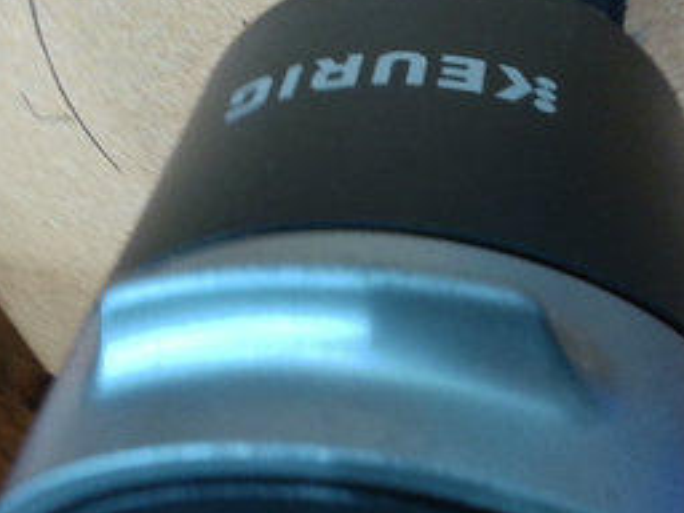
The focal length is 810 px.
Q: What's the camera depth reading for point (223,14)? [centimeters] Just the number.
A: 39.9
Q: Point to the keurig machine, then give the depth in centimeters.
A: (399,281), 8.8 centimetres
Q: What's the z-distance of point (634,471) from the camera? [centimeters] Just the number.
A: 8.9
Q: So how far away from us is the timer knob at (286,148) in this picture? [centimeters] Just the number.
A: not in this picture
